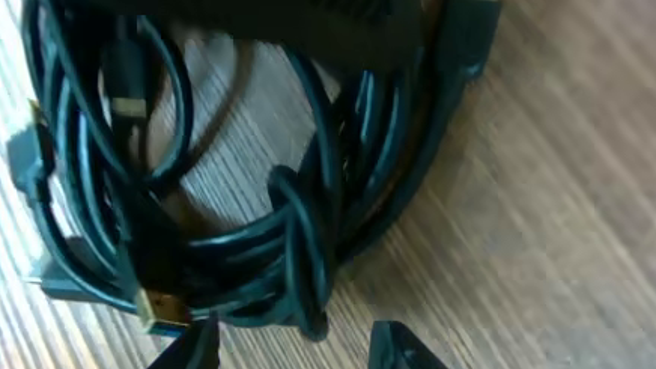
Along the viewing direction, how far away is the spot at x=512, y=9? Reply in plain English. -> The depth of the spot at x=512, y=9 is 0.133 m.
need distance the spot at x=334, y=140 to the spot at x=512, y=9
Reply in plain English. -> A straight line from the spot at x=334, y=140 to the spot at x=512, y=9 would be 0.061 m long.
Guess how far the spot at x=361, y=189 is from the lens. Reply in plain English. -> The depth at the spot at x=361, y=189 is 0.133 m.
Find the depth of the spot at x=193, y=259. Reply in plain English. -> From the viewpoint of this photo, the spot at x=193, y=259 is 0.144 m away.
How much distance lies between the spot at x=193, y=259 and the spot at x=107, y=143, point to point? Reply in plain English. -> Straight-line distance, the spot at x=193, y=259 to the spot at x=107, y=143: 0.044 m.
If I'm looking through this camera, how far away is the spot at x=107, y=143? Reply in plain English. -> Seen from the camera, the spot at x=107, y=143 lies at a depth of 0.144 m.
